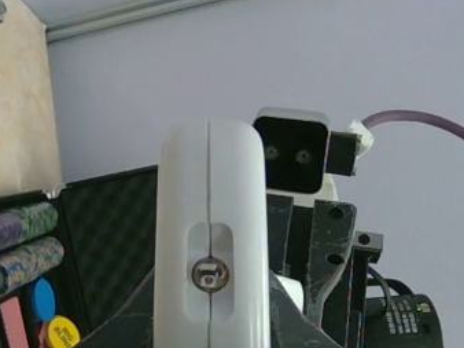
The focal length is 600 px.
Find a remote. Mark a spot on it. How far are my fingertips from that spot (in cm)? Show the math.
Where the fingertips would meet: at (212, 282), depth ≈ 14.9 cm
Remote: at (212, 219), depth ≈ 9.3 cm
Forward = object depth − fingertip depth = 9.3 − 14.9 = -5.6 cm
Right of the fingertips ≈ 0.0 cm
Down from the fingertips ≈ -1.7 cm
Straight-line distance = √(forward² + right² + down²) = √((-5.6)² + 0.0² + (-1.7)²) = 5.9 cm
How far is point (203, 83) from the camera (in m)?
0.972
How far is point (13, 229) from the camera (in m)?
0.614
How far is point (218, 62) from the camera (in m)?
0.975
